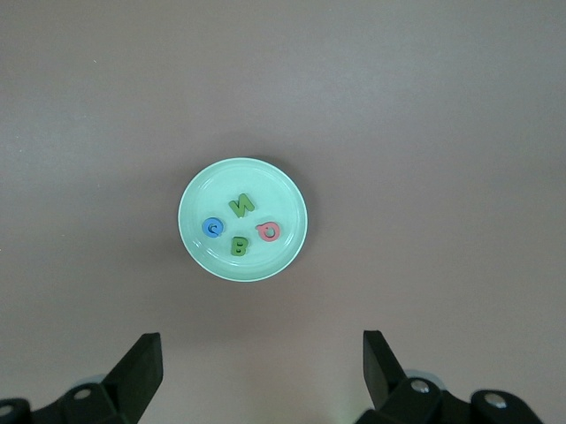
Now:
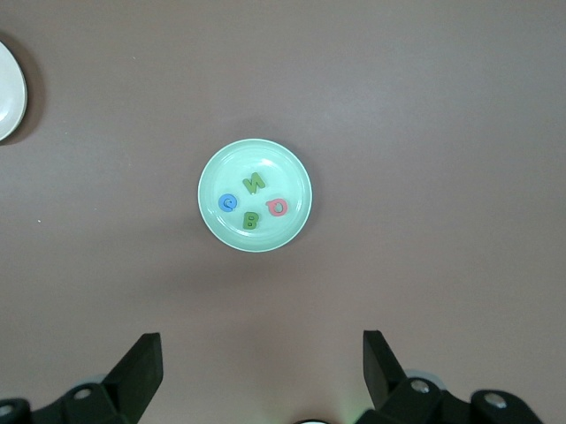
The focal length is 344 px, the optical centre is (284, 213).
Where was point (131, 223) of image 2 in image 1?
[105, 250]
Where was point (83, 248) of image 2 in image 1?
[53, 278]
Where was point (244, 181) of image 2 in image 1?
[230, 203]
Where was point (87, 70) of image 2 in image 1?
[39, 76]
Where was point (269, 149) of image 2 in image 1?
[257, 168]
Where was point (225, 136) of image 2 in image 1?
[207, 153]
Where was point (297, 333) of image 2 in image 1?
[293, 361]
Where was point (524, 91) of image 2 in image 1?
[550, 97]
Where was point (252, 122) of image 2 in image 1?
[237, 136]
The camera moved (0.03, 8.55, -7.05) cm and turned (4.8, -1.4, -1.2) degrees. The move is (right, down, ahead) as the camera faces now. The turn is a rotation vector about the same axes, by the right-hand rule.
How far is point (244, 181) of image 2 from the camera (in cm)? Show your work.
Same point in image 1: (230, 203)
Lens distortion: small
With the camera's turn undone = (230, 203) rotated by (-4.8, 1.4, 1.2) degrees = (238, 231)
Parallax in y = 231 − 181 = 50 px
Pixels from centre = 231 − 213 = 18 px
Depth = (focal length × move down − pixels from centre × move ahead) ÷ parallax = (344 × 8.55 − 18 × (-7.05)) ÷ 50 = (2941.2 − (-126.9)) ÷ 50 = 3068.1 ÷ 50 = 61.4 cm
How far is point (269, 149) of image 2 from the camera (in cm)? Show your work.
Same point in image 1: (257, 168)
Lens distortion: small
With the camera's turn undone = (257, 168) rotated by (-4.8, 1.4, 1.2) degrees = (266, 197)
Parallax in y = 197 − 149 = 48 px
Pixels from centre = 197 − 213 = -16 px
Depth = (focal length × move down − pixels from centre × move ahead) ÷ parallax = (344 × 8.55 − (-16) × (-7.05)) ÷ 48 = (2941.2 − 112.8) ÷ 48 = 2828.4 ÷ 48 = 58.9 cm
